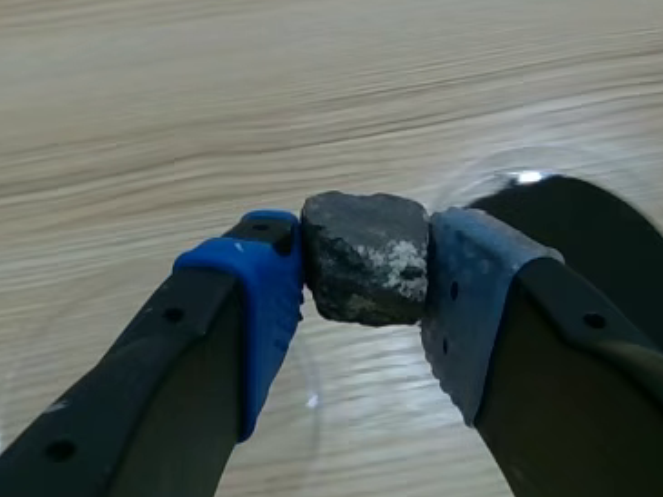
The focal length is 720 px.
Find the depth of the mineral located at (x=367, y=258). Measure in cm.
12.8 cm.
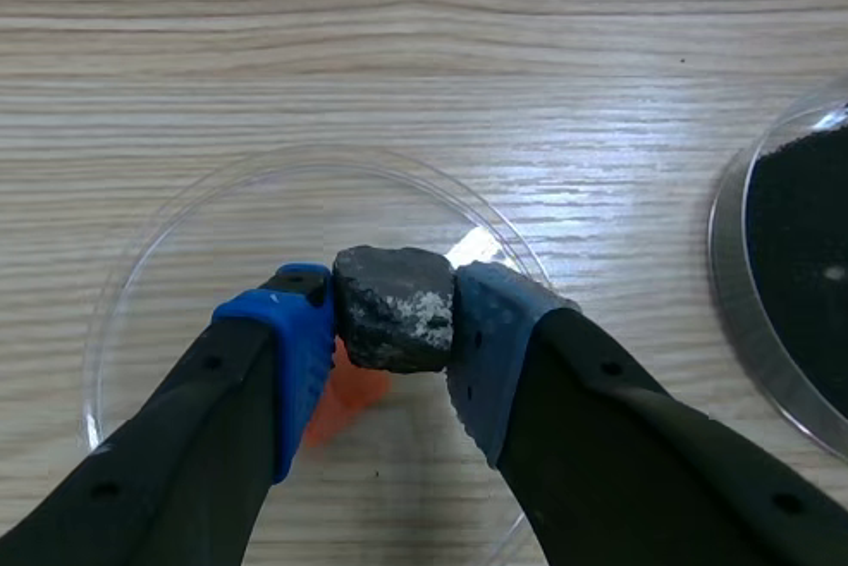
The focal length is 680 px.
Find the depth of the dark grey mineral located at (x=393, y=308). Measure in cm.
12.6 cm.
